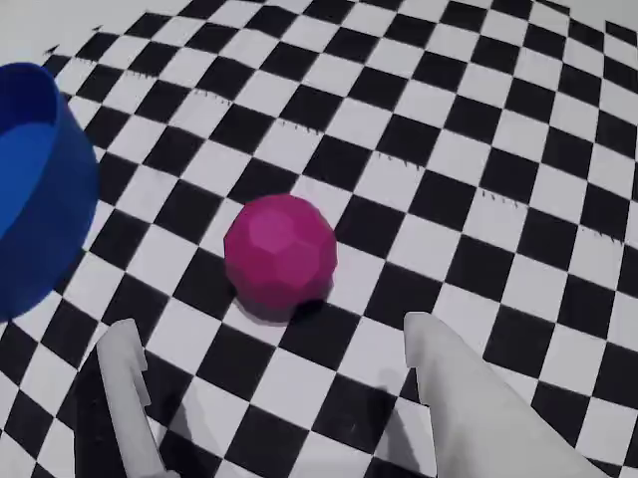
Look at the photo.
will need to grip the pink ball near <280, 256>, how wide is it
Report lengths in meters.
0.033 meters
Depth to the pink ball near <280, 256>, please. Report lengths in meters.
0.147 meters
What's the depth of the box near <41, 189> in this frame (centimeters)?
14.8 centimeters
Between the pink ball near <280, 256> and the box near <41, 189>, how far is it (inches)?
3.3 inches
